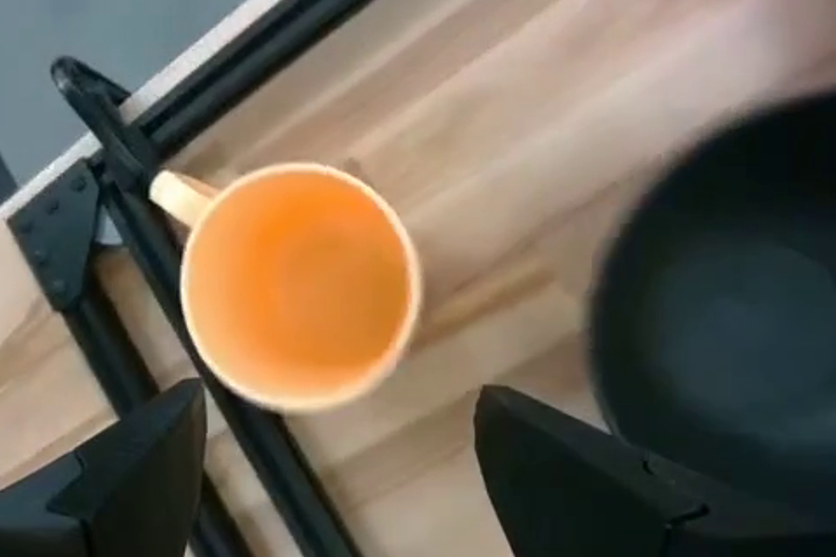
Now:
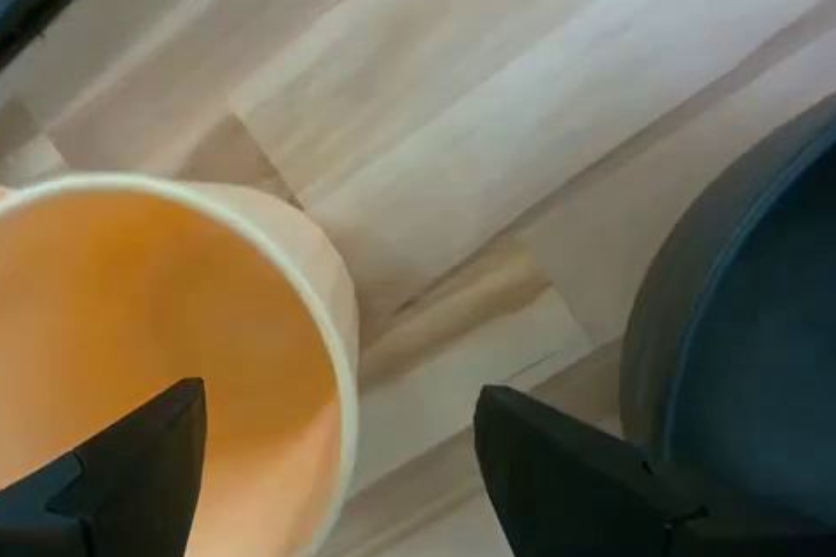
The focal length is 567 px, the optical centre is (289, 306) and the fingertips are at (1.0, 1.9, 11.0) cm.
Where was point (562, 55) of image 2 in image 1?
[570, 130]
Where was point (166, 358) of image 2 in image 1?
[287, 301]
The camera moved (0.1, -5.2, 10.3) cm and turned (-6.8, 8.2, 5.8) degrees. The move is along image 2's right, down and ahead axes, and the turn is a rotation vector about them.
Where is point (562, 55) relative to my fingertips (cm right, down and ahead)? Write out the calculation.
Same point in image 1: (570, 130)
Lens distortion: small
Corrected for the turn = (570, 130) rotated by (6.8, -8.2, -5.8) degrees = (464, 42)
Parallax in x = 464 - 562 = -98 px
Pixels from centre = 464 - 289 = 175 px
Depth = (focal length × move right - pixels from centre × move ahead) / parallax = (567 × 0.1 - 175 × 10.3) / (-98) = (56.7 - 1802.5) / (-98) = -1745.8 / (-98) = 17.8 cm
Right of the camera ≈ 8.7 cm
Down from the camera ≈ -8.0 cm
Offset = (right, down, depth) - fingertips = (8.7, -8.0, 17.8) - (1.0, 1.9, 11.0) = (7.7, -9.9, 6.8) cm
Is that point where the fingertips would close? no
